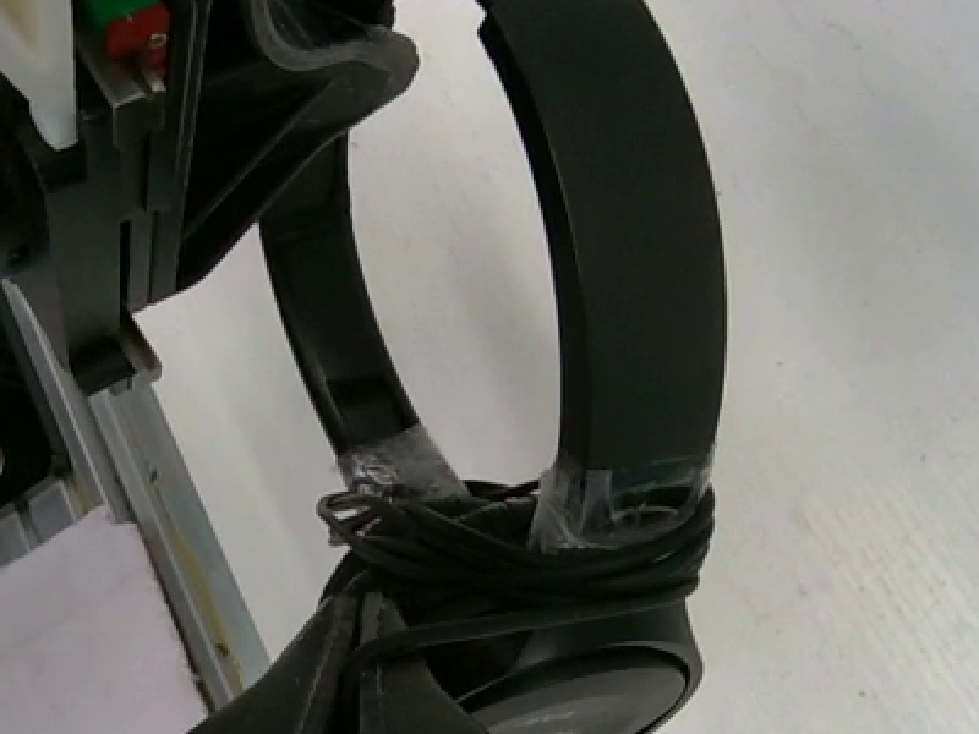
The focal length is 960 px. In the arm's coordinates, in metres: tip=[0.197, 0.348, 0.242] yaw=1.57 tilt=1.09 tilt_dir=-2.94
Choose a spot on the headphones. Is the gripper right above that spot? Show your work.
Headphones: pixel (600, 101)
Where the gripper would land: (601, 646)
Offset right in the picture ≈ 0.042 m
Offset up in the picture ≈ 0.066 m
Picture right, in the arm's axes = (cos(yaw), sin(yaw)) = (cos(1.57), sin(1.57)) = (0.001, 1.000)
Picture up, in the arm's axes = (-sin(yaw), cos(yaw)) = (-1.000, 0.001)
Move = offset right · picture right + offset up · picture up = 0.042 · (0.001, 1.000) + 0.066 · (-1.000, 0.001) = (-0.066, 0.042) m
Goal = tip + move = (0.197, 0.348) + (-0.066, 0.042) = (0.131, 0.390) m
Length of the move = √((-0.066)² + 0.042²) = 0.078 m
Lined up (within 0.02 m)? 0.078 ≥ 0.02, so no
